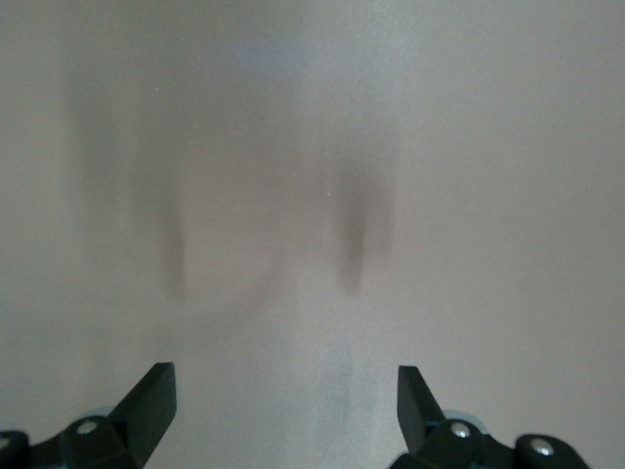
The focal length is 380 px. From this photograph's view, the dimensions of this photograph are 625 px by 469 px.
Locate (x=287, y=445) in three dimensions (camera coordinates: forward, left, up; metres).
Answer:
(0.208, 0.015, -0.116)

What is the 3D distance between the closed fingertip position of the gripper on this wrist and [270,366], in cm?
4.1

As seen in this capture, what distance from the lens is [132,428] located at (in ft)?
0.376

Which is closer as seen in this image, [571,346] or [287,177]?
[287,177]

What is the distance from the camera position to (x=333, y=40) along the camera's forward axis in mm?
179

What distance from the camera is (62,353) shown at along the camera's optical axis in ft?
0.635

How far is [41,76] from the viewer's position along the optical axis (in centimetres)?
17.4

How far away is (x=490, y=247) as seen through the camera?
19.9 centimetres

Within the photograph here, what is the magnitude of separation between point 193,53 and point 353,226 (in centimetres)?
11.2

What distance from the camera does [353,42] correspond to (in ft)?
0.591

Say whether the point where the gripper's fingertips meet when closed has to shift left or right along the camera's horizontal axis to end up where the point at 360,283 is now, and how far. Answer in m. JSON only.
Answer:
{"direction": "right", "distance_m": 0.035}

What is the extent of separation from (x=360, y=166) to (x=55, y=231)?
0.155 metres

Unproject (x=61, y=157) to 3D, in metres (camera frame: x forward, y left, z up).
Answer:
(0.180, 0.122, 0.038)

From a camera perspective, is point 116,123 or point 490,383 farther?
point 490,383

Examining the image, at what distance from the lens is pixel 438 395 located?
20.9cm

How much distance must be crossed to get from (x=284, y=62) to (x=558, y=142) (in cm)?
14.4

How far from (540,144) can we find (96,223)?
8.95 inches

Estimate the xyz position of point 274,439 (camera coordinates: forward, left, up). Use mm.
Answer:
(207, 22, -112)

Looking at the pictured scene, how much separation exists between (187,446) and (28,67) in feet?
0.673

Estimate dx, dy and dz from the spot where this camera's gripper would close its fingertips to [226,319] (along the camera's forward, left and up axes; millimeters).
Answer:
(32, 35, 17)

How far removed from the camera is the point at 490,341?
0.206 metres

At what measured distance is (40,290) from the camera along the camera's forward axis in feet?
0.618

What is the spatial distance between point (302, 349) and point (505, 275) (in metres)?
0.116

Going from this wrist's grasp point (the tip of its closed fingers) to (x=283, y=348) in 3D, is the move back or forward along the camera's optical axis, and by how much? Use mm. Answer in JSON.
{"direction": "forward", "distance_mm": 36}
